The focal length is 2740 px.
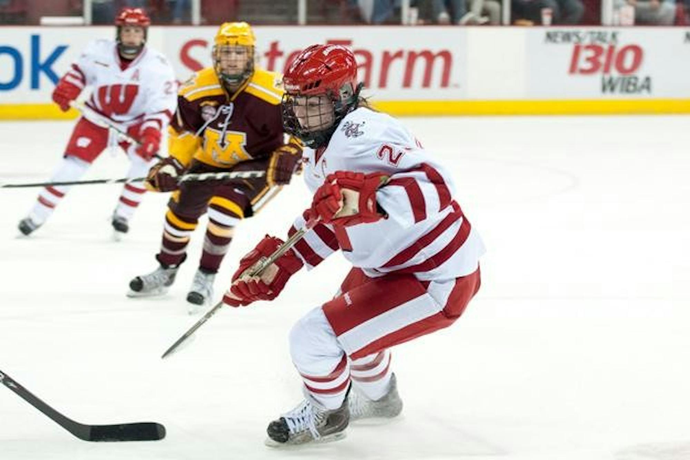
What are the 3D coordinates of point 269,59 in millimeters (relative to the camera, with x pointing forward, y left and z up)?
(19953, 551, 1242)

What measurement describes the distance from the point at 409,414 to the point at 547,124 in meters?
13.5

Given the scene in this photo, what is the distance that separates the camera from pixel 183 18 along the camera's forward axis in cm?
1994

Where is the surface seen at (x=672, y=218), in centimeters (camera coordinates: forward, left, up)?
(1249, -149, 5)

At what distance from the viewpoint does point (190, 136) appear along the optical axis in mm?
9102

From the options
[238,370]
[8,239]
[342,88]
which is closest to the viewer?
[342,88]

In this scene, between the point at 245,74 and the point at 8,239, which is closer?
the point at 245,74

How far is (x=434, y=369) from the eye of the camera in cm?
737

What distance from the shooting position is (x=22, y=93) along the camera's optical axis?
62.2 feet

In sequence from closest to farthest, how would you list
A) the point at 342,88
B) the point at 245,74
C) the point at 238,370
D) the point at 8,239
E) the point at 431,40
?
the point at 342,88 < the point at 238,370 < the point at 245,74 < the point at 8,239 < the point at 431,40

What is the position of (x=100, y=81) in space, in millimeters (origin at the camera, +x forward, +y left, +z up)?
(12023, 1071, 652)

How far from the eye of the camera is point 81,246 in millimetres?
11266

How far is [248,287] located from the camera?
593cm

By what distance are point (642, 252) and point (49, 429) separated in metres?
5.08

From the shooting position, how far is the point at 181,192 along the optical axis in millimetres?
9094

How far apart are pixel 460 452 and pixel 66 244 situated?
18.4ft

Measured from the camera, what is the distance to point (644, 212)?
1280 cm

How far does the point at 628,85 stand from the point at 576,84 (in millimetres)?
445

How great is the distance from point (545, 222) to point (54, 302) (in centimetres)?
363

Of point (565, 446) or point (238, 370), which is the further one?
point (238, 370)

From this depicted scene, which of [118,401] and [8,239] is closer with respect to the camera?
[118,401]

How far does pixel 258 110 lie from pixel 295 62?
10.4 feet

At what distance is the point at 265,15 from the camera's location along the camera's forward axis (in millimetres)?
20375
